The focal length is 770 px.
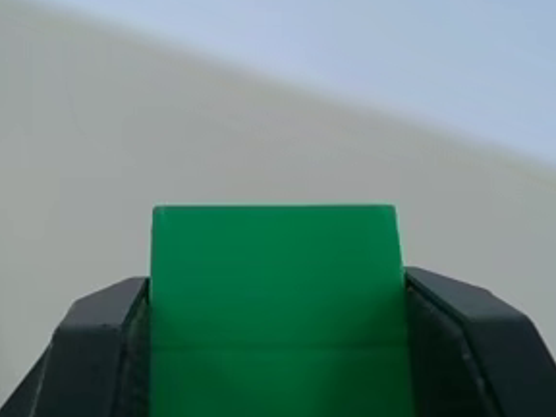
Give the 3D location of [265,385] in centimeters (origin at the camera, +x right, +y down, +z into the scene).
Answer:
(-0.2, 2.1, 8.8)

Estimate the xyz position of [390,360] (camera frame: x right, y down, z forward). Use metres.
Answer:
(0.013, 0.018, 0.090)

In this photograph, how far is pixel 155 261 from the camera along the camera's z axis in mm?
95

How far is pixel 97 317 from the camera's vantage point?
0.257ft

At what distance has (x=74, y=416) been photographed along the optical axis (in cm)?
6.4

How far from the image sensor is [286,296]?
0.093 meters

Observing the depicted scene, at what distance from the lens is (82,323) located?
0.252ft

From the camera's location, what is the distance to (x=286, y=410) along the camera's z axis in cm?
8.7

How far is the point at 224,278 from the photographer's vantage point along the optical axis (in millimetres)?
94

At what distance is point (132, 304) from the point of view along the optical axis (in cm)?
8.4

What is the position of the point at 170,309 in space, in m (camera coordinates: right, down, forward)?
(-0.013, 0.012, 0.092)

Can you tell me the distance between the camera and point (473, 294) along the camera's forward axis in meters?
0.087

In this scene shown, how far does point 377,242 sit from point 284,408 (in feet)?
0.081
